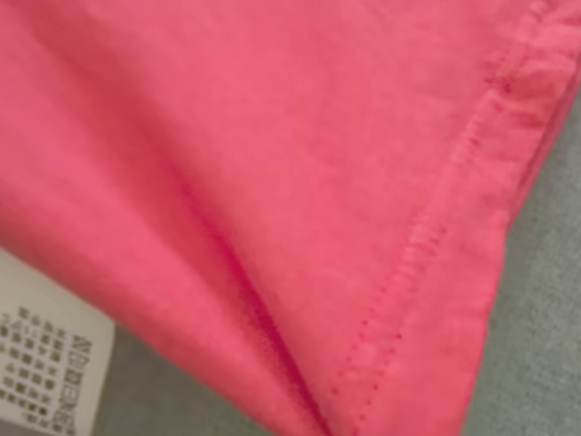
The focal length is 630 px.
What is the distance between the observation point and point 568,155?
199 millimetres

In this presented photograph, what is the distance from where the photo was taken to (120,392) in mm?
157

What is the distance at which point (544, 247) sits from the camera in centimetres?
18.6

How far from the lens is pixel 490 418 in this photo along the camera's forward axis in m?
0.164

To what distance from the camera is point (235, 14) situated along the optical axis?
16.6 centimetres
